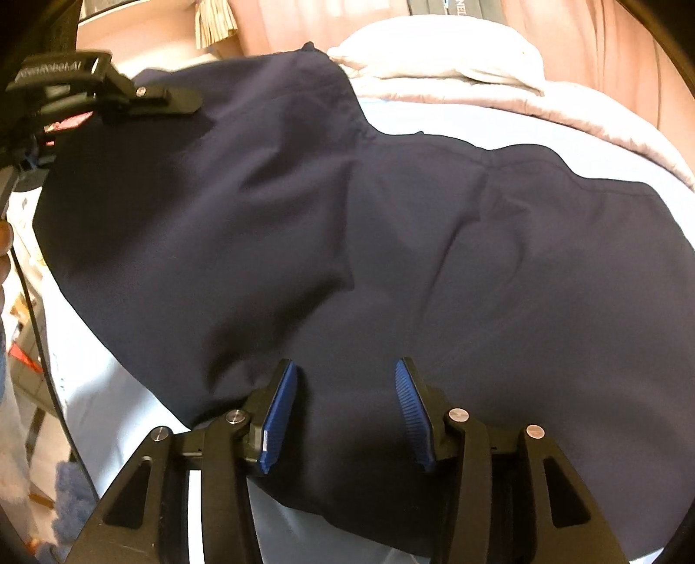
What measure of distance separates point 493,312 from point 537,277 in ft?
0.13

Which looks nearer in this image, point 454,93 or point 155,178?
point 155,178

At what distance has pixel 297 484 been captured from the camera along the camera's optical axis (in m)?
0.10

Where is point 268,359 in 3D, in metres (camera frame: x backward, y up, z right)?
(-0.117, -0.028, -0.036)

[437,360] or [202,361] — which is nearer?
[202,361]

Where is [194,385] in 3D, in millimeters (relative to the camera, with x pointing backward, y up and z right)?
(-95, -37, -64)

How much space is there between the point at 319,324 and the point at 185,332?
0.209 ft

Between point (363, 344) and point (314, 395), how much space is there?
0.110 ft

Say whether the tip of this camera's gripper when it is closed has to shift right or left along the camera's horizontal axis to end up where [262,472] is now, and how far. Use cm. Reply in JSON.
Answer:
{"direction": "left", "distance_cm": 2.6}

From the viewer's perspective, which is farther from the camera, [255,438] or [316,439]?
[316,439]

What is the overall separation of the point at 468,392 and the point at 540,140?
0.44 m

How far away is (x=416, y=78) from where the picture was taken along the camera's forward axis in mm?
470

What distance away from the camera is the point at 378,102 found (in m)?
0.51

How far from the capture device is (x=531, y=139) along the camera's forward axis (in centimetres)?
29.5

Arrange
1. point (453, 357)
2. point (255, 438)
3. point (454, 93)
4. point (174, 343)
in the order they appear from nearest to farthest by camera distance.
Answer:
1. point (255, 438)
2. point (174, 343)
3. point (453, 357)
4. point (454, 93)

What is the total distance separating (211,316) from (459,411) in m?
0.10

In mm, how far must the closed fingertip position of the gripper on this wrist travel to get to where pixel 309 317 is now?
33

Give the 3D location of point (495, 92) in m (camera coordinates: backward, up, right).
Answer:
(-0.394, 0.457, 0.332)

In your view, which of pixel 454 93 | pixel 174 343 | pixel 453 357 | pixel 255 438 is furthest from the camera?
pixel 454 93

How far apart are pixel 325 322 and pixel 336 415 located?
0.04 m

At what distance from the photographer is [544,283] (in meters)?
0.12

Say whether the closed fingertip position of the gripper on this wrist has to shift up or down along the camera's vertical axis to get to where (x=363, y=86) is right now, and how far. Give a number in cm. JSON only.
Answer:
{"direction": "up", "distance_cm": 57.6}

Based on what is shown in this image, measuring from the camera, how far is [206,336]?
100 mm

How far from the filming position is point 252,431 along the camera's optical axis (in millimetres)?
71

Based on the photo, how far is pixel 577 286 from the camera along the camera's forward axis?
0.11m

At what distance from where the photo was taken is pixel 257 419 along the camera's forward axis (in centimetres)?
7.5

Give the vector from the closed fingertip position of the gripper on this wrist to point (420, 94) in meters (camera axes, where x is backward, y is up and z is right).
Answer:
(-0.345, 0.509, 0.171)
